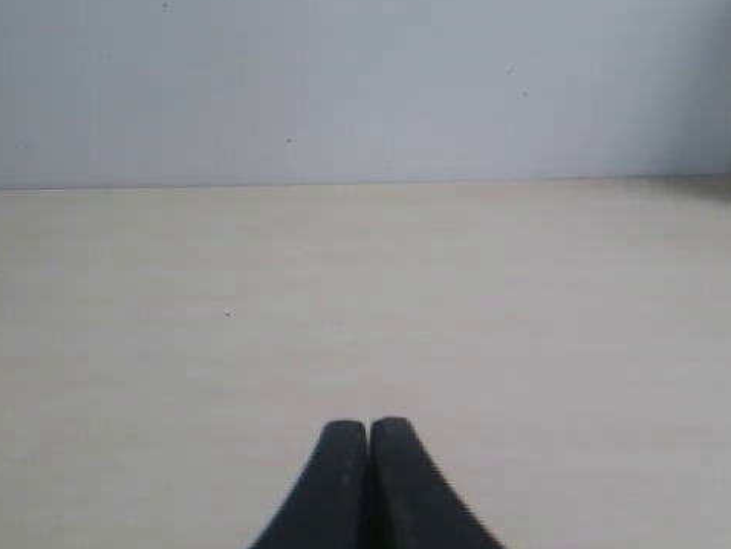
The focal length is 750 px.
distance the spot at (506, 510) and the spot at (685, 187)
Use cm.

roughly 41.5 centimetres

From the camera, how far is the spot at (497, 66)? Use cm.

Somewhere near 63.4 centimetres.

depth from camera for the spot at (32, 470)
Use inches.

About 15.4 inches from the camera.

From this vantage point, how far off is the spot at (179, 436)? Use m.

About 0.410 metres.

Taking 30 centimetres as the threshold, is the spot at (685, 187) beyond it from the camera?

Yes

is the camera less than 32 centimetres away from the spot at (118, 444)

No

